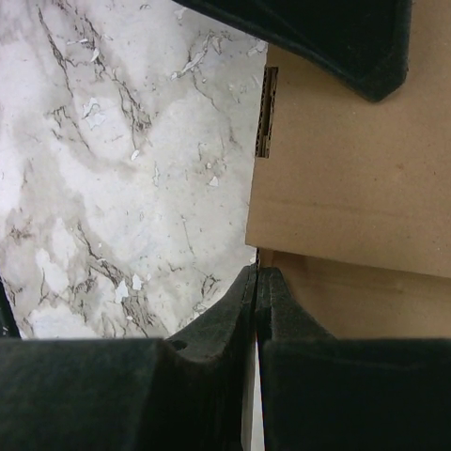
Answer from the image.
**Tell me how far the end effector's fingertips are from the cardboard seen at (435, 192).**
The cardboard seen at (435, 192) is located 72 millimetres from the end effector's fingertips.

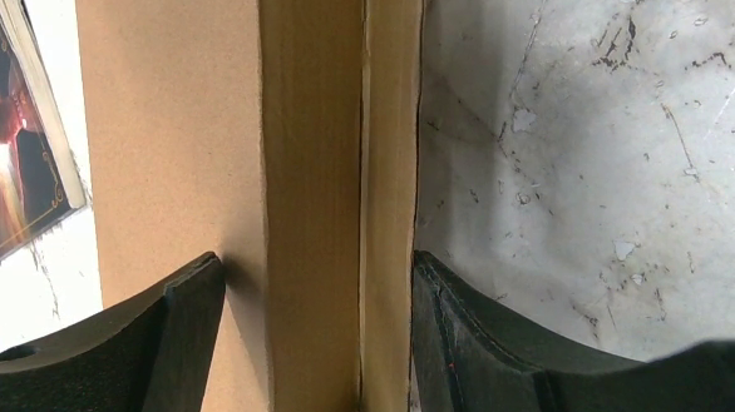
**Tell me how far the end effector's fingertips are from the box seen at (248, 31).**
The box seen at (248, 31) is located 68 millimetres from the end effector's fingertips.

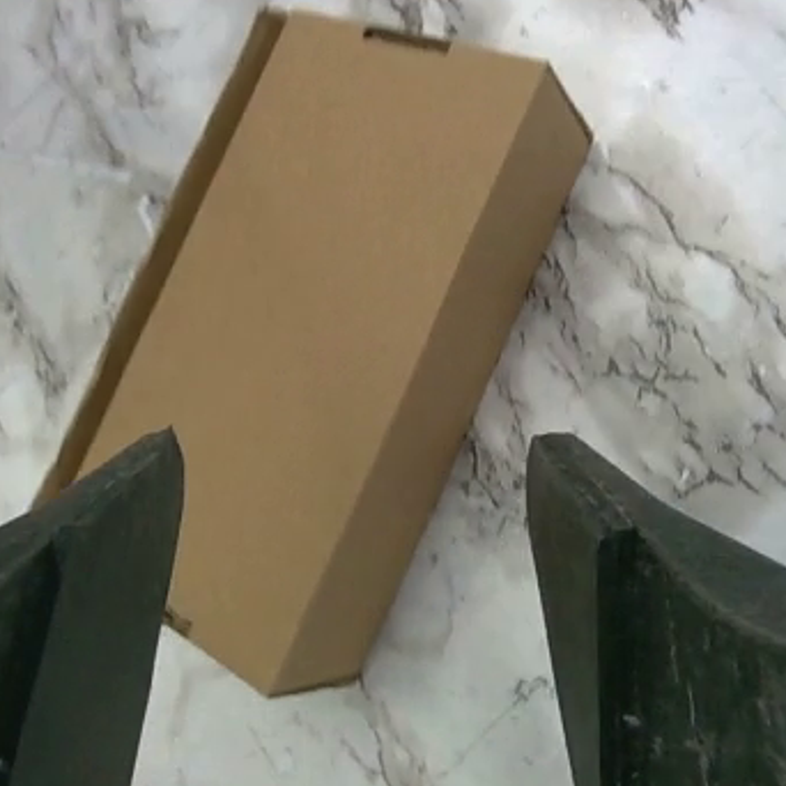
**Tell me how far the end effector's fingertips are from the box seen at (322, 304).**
The box seen at (322, 304) is located 107 millimetres from the end effector's fingertips.

